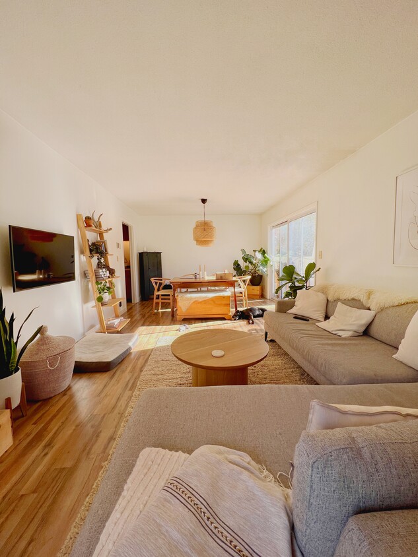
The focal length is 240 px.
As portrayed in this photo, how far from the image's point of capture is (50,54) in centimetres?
146

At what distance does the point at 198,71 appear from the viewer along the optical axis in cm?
162

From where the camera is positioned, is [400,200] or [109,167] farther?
[109,167]

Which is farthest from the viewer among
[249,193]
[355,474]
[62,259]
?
[249,193]

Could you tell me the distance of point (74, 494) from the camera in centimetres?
123

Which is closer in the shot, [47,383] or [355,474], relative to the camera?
[355,474]

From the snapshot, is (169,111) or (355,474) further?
(169,111)

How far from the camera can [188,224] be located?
23.4 feet

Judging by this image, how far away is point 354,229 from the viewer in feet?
9.93

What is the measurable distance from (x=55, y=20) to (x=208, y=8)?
2.68ft

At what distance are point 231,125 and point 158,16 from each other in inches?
44.8

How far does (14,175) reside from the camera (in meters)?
2.14

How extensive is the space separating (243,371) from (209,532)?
4.47 ft

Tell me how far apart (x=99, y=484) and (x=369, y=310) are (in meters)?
2.62

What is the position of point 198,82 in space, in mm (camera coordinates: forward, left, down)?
(1717, 76, -1417)

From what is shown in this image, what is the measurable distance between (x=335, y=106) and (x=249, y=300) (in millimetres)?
4824

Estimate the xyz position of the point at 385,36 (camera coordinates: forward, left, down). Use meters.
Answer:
(1.39, -1.03, -1.41)

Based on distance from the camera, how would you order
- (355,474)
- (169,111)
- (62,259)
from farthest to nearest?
(62,259), (169,111), (355,474)

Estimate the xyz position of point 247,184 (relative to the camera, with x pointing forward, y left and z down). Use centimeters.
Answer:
(417, -68, -165)

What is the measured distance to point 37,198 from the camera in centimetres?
245

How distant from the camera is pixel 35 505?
1179mm

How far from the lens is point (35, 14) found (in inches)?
48.7

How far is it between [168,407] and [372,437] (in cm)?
95
